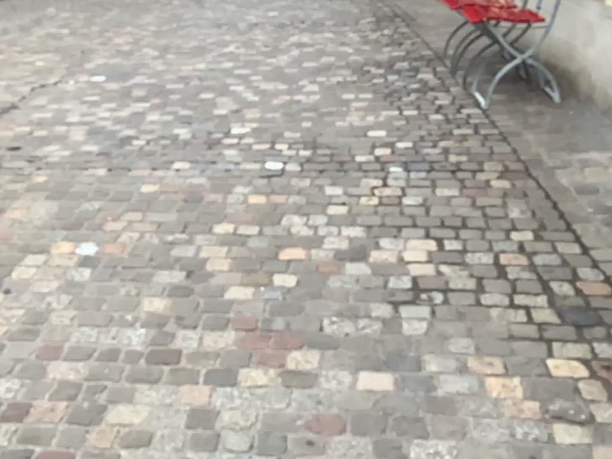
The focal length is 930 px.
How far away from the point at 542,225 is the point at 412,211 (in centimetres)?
48

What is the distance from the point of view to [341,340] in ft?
9.14

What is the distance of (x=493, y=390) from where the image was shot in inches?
100

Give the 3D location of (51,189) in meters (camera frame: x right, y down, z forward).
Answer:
(-1.10, -0.17, 3.96)

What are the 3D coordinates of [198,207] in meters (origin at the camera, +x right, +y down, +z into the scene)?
(-0.44, -0.09, 3.77)

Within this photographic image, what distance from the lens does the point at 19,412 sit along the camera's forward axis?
243cm

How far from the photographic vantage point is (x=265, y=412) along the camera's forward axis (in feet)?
8.04

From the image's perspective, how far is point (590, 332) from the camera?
9.27ft

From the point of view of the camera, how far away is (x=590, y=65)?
4.69 meters

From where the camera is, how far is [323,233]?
3.51 meters

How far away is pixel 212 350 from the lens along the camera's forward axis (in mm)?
2731

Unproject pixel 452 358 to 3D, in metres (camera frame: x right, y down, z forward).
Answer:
(0.41, 0.36, 2.69)

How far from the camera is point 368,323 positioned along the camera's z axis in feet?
9.46
